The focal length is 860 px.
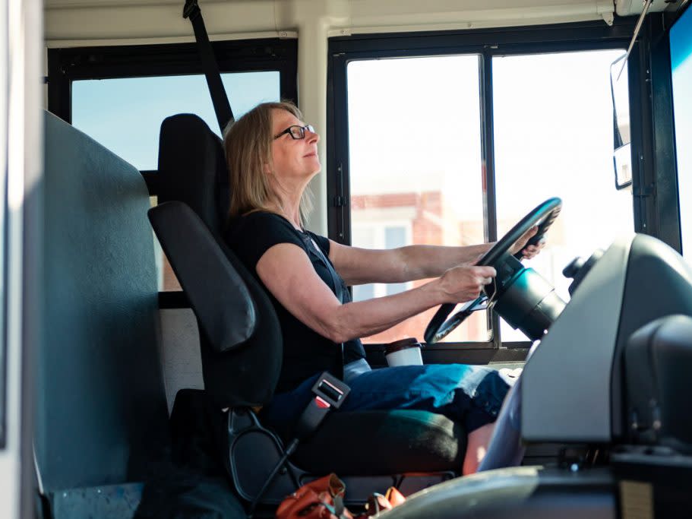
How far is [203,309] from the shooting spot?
1.91 meters

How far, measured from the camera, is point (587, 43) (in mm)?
2844

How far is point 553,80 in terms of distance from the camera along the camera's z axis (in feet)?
9.54

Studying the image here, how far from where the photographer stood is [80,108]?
301 centimetres

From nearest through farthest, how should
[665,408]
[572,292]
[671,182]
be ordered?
[665,408]
[572,292]
[671,182]

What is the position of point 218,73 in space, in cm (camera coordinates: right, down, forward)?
(-42, -62, 285)

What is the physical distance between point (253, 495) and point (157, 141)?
153cm

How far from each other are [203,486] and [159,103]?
4.98 ft

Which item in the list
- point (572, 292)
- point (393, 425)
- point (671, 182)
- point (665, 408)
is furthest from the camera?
point (671, 182)

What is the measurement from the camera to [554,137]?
116 inches

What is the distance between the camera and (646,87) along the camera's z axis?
280 cm

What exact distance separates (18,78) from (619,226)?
7.17ft

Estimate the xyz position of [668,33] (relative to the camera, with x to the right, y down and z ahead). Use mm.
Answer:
(1048, -736, 2785)

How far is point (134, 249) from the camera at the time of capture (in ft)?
7.95

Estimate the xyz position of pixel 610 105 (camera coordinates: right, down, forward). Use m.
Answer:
(0.88, -0.51, 2.84)

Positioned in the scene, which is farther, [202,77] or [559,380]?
[202,77]

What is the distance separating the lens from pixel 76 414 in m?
1.87

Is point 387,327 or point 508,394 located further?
point 387,327

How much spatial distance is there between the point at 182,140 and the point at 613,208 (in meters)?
1.48

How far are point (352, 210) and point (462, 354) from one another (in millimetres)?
604

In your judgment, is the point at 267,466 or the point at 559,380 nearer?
the point at 559,380

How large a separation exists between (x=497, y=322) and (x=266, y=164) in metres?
0.96

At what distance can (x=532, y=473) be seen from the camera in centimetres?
109
